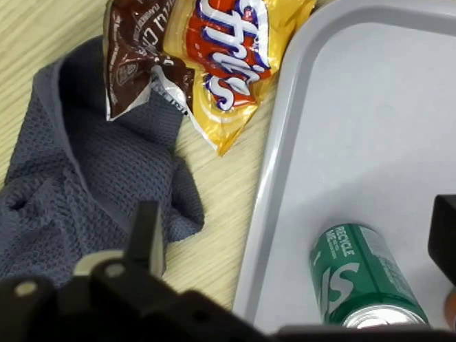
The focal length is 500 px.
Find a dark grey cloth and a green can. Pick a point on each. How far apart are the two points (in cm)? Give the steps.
Dark grey cloth: pixel (95, 165), depth: about 33.1 cm
Green can: pixel (360, 285), depth: about 28.6 cm
Difference across the image: about 17.4 cm
Depth difference = 33.1 - 28.6 = 4.5 cm
Total distance = sqrt(difference across the image^2 + depth difference^2) = sqrt(17.4^2 + 4.5^2) = 18.0 cm
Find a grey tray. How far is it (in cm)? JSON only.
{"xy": [449, 96], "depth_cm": 33.3}
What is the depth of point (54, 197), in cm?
33.0
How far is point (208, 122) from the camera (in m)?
0.338
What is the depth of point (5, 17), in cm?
35.4
